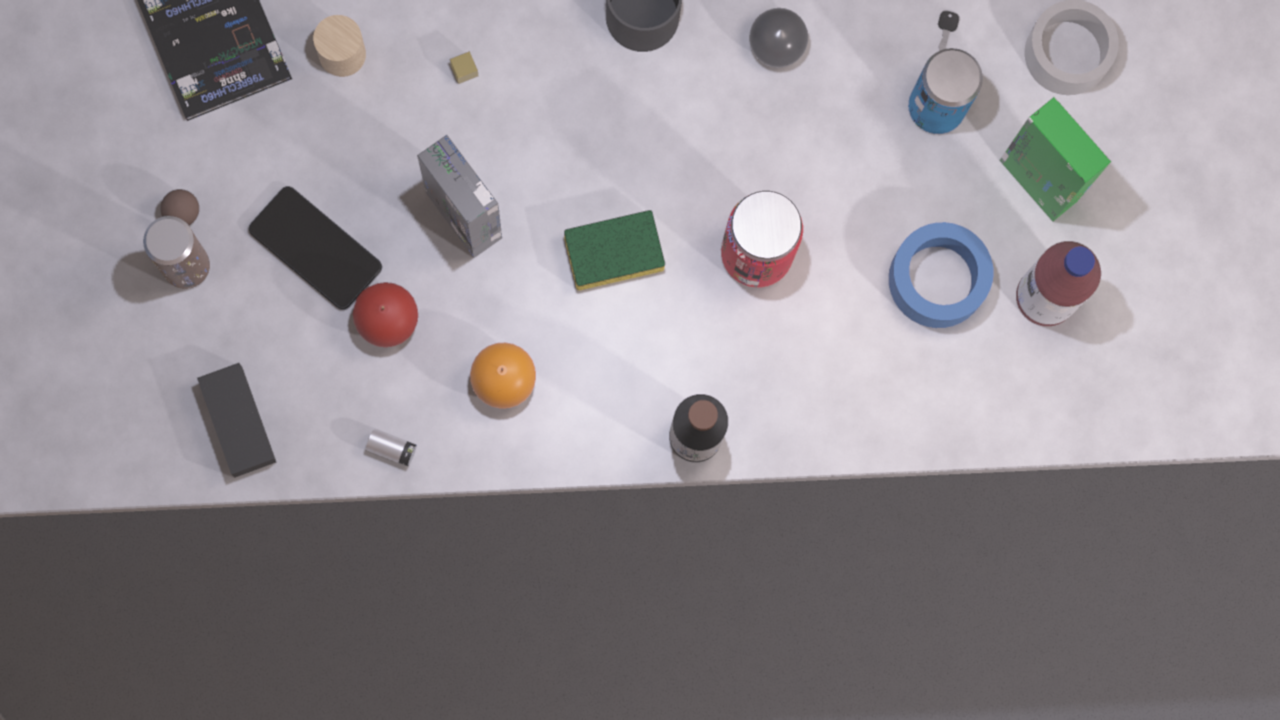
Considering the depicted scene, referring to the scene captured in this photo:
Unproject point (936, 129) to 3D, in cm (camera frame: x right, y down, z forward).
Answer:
(33.2, -25.8, 279.0)

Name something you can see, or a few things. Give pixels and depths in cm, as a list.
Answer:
- cube (464, 67): 278.6 cm
- can (176, 252): 262.8 cm

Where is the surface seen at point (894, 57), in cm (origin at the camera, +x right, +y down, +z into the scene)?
(28.9, -34.3, 282.8)

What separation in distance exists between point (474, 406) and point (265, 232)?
30.3cm

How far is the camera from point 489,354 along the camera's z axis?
2.694 meters

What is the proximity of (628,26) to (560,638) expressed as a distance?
45.01 inches

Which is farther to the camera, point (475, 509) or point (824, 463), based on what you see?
point (475, 509)

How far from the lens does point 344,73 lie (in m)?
2.793

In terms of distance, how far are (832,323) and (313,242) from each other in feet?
1.914

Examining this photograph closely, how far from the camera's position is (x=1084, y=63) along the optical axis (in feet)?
9.296

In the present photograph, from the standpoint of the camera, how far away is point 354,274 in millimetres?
2758

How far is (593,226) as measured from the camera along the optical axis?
2752mm

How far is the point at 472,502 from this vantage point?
3613mm

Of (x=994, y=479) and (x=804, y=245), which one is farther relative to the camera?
(x=994, y=479)

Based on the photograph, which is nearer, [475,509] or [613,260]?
[613,260]

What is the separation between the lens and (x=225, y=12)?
2802 mm

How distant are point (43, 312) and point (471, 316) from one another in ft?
1.547

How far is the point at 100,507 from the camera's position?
2713 millimetres
